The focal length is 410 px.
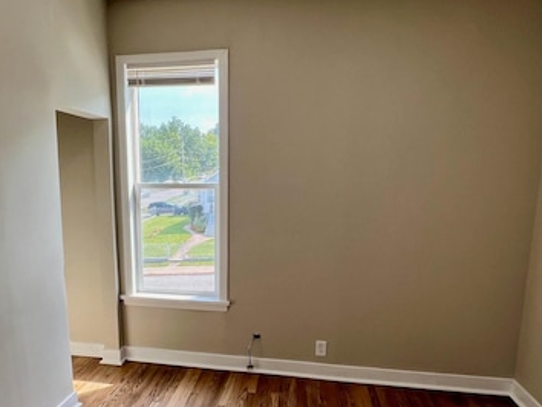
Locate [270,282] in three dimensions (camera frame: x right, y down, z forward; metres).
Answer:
(-0.02, 0.59, 2.99)

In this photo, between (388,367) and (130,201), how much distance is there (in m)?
2.24

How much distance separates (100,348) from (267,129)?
84.6 inches

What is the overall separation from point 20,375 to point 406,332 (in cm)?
244

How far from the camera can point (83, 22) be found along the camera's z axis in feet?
8.69

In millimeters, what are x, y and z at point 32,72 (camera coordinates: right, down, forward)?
(-1252, -673, 2123)

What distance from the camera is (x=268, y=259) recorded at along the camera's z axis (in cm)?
298

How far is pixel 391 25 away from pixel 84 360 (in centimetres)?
326

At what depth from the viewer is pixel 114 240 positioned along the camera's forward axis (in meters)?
2.99

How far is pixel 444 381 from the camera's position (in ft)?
9.50

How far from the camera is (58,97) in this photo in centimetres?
236

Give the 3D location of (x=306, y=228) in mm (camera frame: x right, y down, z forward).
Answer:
(232, 194, 2936)

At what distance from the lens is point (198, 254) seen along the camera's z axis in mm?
3101

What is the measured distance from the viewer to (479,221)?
283cm

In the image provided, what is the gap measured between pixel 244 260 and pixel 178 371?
1.01 metres

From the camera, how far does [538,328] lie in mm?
2650

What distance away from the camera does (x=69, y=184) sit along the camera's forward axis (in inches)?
119

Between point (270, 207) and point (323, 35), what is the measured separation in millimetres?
1153
